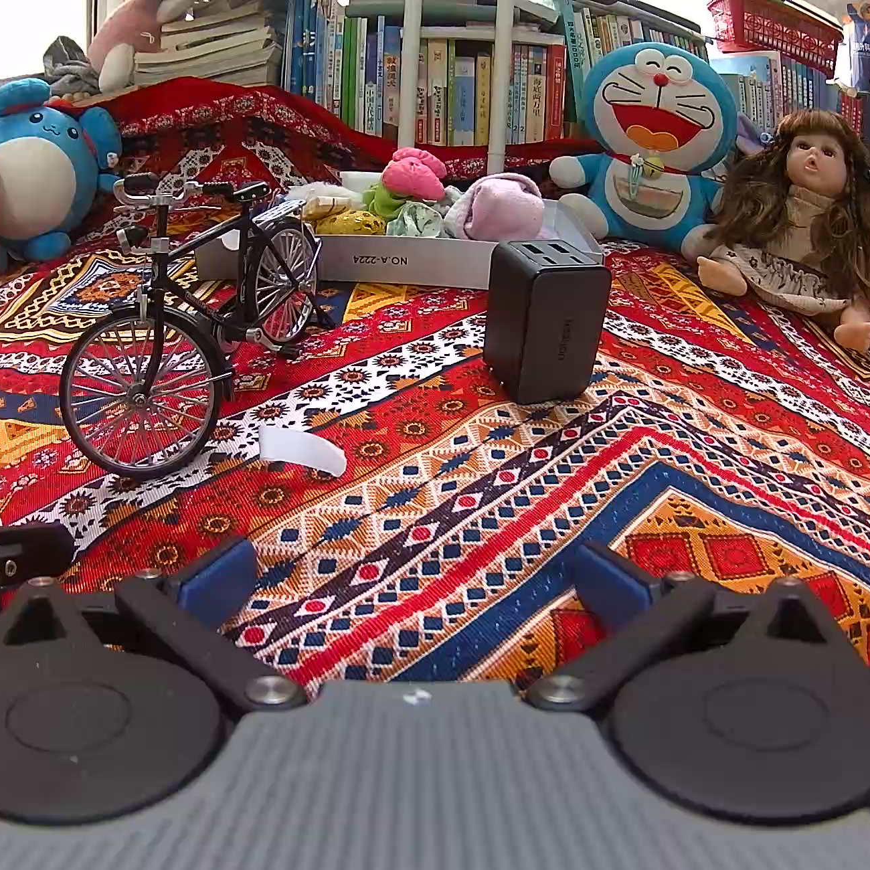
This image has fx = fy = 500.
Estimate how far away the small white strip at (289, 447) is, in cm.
18.7
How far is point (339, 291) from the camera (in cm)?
32.5
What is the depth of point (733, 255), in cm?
37.0
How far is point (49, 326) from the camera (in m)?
0.294
